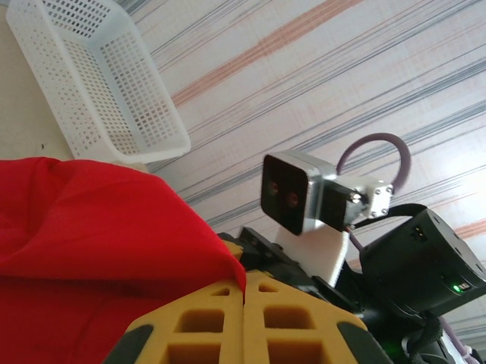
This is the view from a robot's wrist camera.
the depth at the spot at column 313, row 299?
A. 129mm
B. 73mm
B. 73mm
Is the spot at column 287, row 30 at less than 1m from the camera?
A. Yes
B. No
A. Yes
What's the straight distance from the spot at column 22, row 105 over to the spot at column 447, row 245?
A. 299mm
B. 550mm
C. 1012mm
B. 550mm
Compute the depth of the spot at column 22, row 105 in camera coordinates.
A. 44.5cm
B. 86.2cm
A. 44.5cm
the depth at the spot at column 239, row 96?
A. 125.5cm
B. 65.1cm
B. 65.1cm
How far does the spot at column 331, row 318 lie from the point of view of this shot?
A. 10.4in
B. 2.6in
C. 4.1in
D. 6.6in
B. 2.6in
